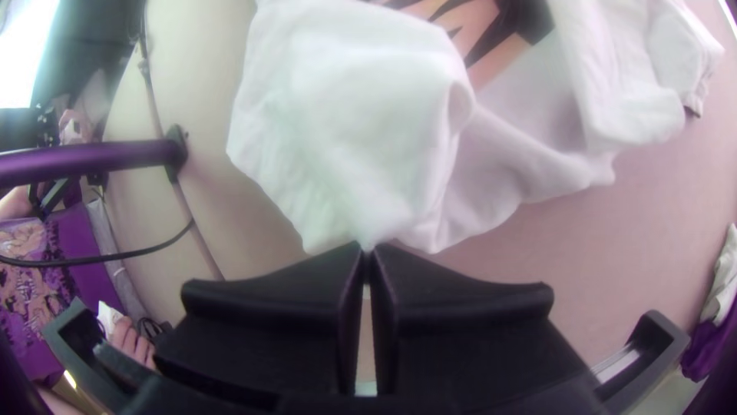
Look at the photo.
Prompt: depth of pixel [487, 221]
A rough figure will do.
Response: 13cm.

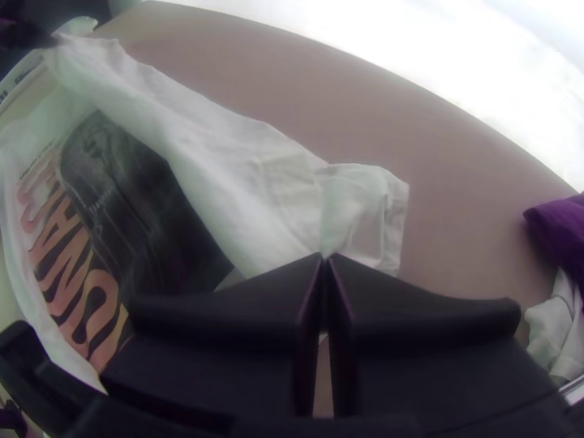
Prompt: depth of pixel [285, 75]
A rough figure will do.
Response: 34cm.

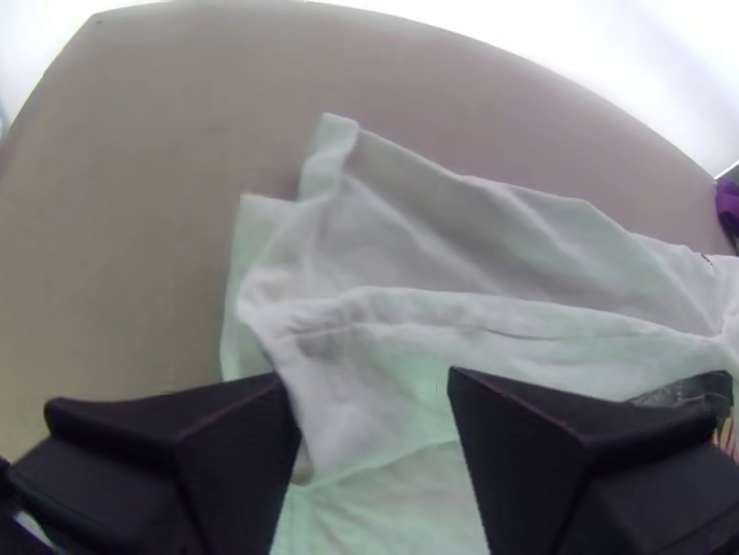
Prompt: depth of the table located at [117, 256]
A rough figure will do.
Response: 14cm.

